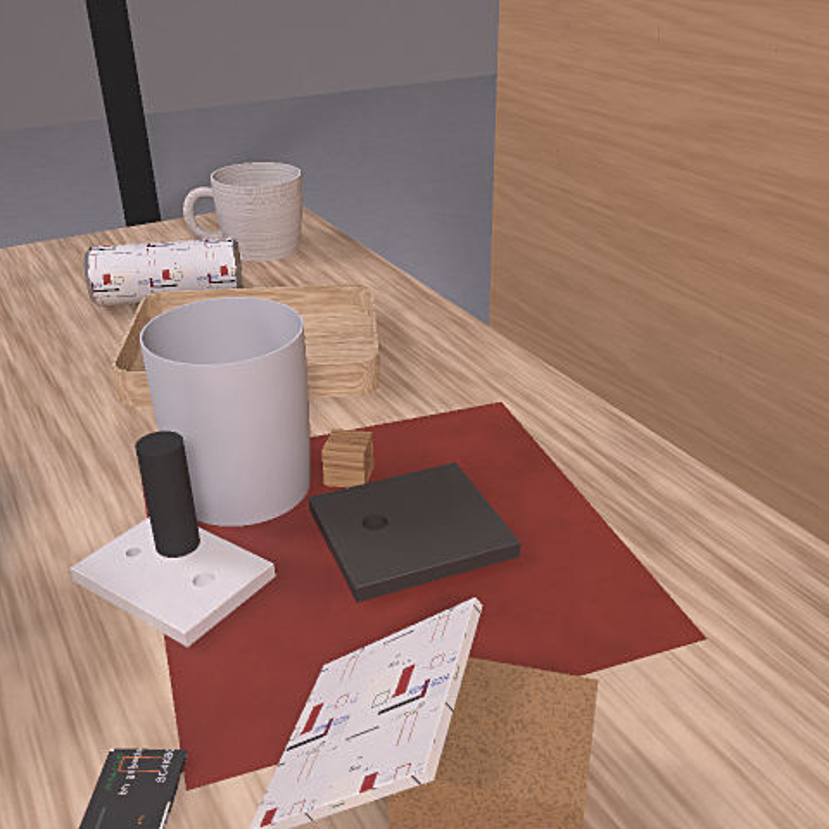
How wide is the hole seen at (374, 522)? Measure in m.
0.015

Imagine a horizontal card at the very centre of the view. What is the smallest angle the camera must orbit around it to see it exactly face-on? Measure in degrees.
60

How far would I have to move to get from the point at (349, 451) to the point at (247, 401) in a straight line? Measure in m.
0.087

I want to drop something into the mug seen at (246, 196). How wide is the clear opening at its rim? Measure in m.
0.086

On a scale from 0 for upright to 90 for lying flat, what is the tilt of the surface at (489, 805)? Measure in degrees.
0

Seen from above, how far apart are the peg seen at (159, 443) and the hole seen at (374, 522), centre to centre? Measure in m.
0.112

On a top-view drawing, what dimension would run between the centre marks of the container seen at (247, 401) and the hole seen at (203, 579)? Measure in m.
0.101

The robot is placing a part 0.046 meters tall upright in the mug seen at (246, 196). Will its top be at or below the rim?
Yes

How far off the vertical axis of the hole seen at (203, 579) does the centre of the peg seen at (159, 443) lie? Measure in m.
0.037

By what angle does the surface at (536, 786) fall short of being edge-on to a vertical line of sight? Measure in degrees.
90

